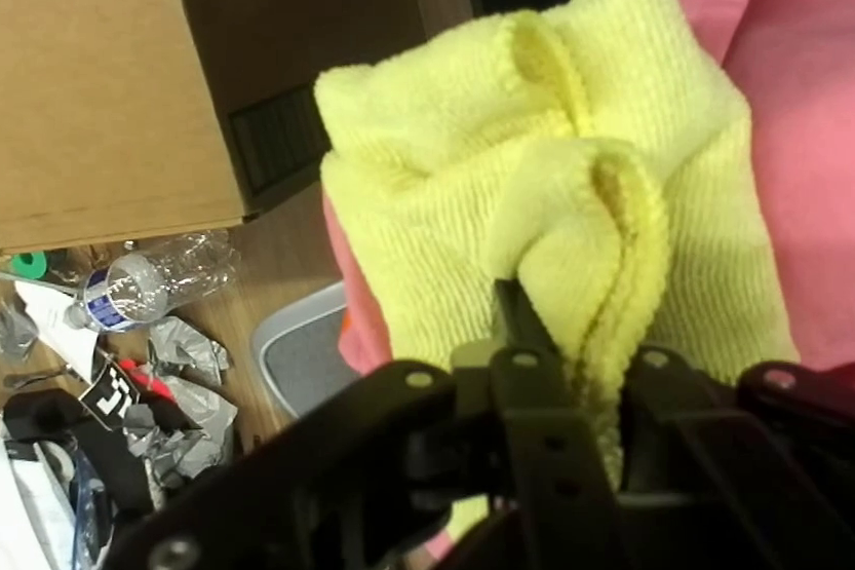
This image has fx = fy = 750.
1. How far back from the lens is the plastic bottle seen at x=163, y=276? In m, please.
0.677 m
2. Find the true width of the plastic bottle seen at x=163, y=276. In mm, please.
66 mm
